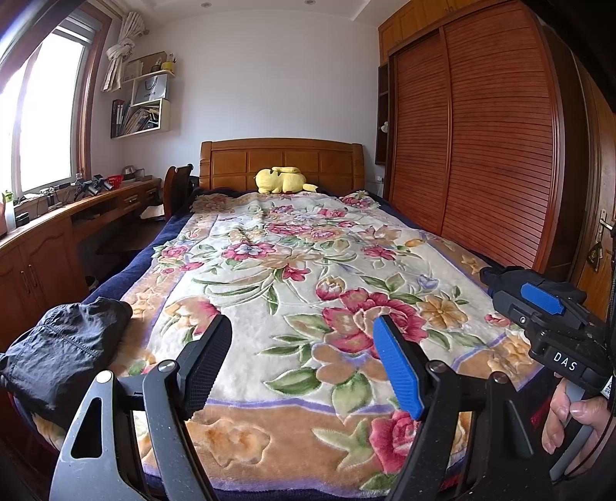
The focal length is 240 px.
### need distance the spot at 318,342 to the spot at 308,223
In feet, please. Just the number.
2.8

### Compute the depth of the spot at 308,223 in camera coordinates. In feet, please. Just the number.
4.1

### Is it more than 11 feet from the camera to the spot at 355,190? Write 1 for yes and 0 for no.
0

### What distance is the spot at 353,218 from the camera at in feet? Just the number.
4.3

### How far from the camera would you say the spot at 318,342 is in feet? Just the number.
1.5

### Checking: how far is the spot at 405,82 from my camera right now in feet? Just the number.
4.1

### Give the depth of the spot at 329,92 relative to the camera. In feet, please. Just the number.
5.8

